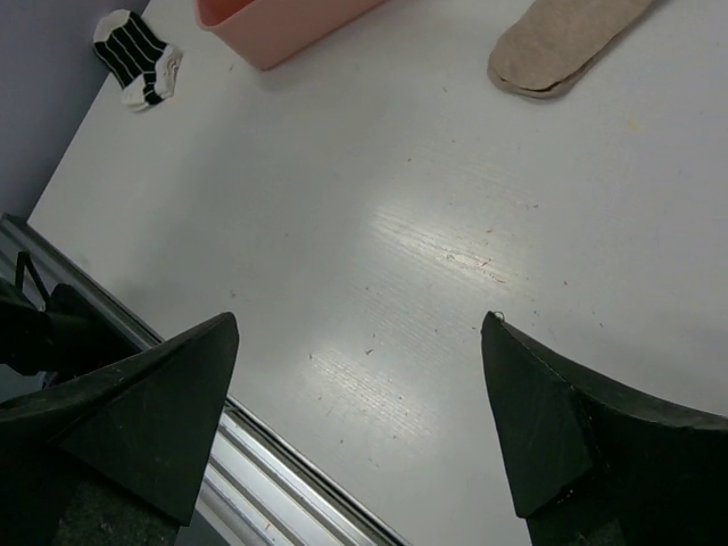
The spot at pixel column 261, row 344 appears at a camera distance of 0.436 metres.
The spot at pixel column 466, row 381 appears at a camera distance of 0.354 metres.
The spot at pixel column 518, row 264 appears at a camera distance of 0.359 metres.
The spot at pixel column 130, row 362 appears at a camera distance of 0.101 metres.
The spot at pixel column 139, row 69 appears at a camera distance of 0.590 metres.
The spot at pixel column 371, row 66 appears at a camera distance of 0.458 metres.
